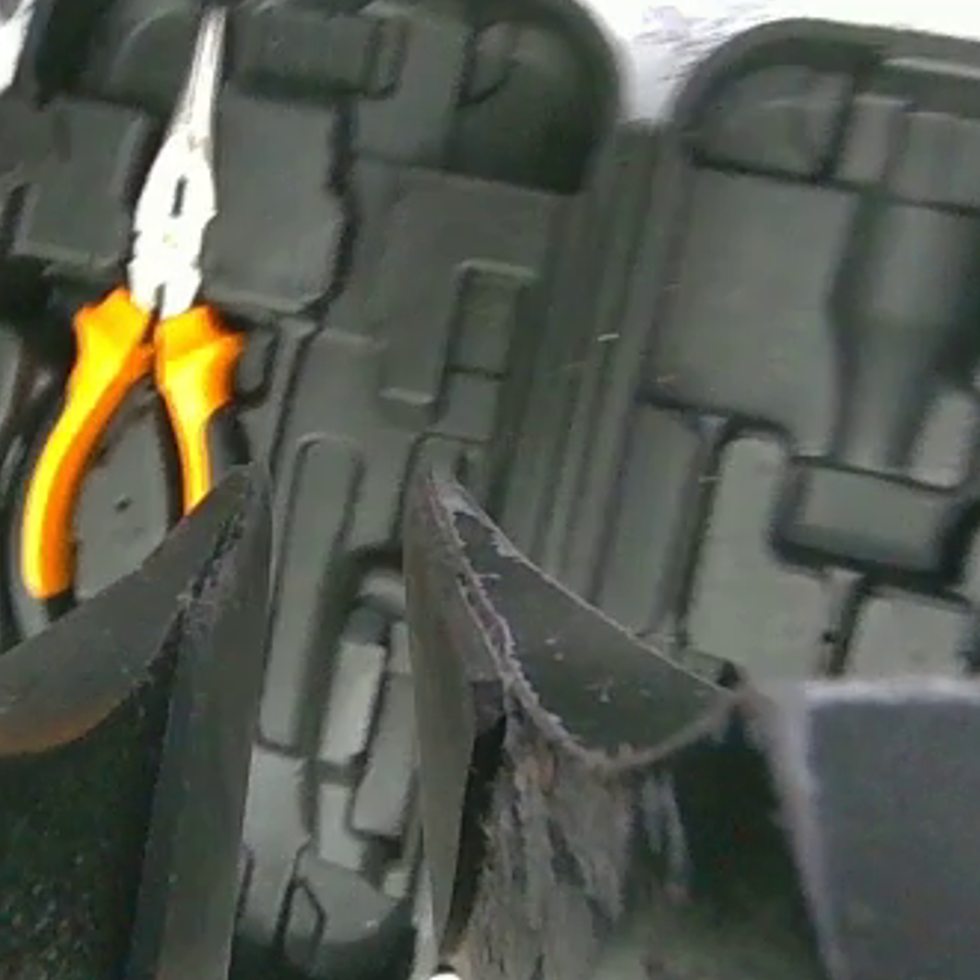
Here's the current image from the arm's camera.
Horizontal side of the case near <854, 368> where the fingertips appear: left
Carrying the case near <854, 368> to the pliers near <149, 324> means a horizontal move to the left in the frame.
